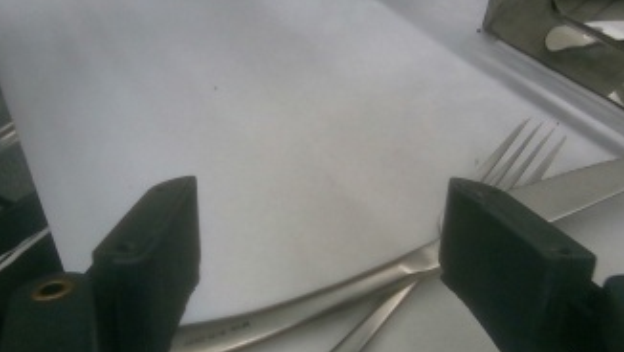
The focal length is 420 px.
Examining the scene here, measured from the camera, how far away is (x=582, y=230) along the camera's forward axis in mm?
181

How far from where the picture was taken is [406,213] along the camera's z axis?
193 mm

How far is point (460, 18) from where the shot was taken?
0.828ft

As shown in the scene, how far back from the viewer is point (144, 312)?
0.067m

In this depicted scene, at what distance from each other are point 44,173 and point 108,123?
4.6cm

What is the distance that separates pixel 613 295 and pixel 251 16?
25.9 cm

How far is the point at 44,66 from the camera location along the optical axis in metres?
0.279

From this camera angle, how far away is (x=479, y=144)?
20.8cm

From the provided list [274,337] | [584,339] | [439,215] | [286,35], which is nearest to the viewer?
[584,339]

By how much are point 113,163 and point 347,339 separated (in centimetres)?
15.8

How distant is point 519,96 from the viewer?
219mm

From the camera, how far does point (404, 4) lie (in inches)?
10.42

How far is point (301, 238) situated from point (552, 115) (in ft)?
0.448

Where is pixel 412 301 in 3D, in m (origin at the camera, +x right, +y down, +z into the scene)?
(0.041, 0.052, 0.173)

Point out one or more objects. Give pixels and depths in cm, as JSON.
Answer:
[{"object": "knife", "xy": [280, 314], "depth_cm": 17.0}]

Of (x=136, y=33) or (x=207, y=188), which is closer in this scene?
(x=207, y=188)

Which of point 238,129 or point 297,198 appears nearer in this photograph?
point 297,198

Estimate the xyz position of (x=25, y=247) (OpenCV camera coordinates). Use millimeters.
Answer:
(-200, 50, 275)
